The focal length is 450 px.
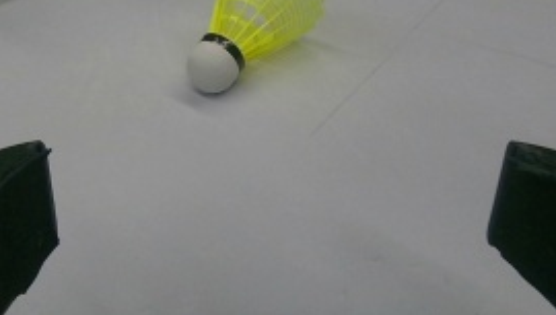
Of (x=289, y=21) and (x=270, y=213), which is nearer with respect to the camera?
(x=270, y=213)

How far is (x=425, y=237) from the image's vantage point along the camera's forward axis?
17.1cm

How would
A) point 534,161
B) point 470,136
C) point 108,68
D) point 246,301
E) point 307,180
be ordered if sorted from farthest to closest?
point 108,68, point 470,136, point 307,180, point 246,301, point 534,161

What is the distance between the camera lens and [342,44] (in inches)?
10.81

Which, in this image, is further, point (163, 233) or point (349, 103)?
point (349, 103)

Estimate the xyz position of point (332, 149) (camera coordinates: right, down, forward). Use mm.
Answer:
(24, -4, 204)

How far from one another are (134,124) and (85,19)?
123 millimetres

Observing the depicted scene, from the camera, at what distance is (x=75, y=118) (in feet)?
0.687

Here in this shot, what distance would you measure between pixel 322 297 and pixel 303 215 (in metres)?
0.035

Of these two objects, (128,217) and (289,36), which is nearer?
(128,217)

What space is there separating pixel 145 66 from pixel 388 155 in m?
0.140

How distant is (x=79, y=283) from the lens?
0.146 metres

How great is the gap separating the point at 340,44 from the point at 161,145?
5.25 inches

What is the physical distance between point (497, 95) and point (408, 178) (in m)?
0.086

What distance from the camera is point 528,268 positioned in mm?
90

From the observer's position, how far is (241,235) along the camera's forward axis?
6.53 inches

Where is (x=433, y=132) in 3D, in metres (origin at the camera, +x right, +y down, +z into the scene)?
(0.072, -0.012, 0.217)

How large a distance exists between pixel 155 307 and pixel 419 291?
8.7cm

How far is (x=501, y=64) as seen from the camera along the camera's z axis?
0.871 feet

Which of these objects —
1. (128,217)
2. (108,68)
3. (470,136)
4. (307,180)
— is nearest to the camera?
(128,217)

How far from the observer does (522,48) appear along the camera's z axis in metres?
0.281

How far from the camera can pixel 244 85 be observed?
23.7cm

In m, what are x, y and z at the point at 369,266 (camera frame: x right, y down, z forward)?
(0.031, 0.038, 0.160)
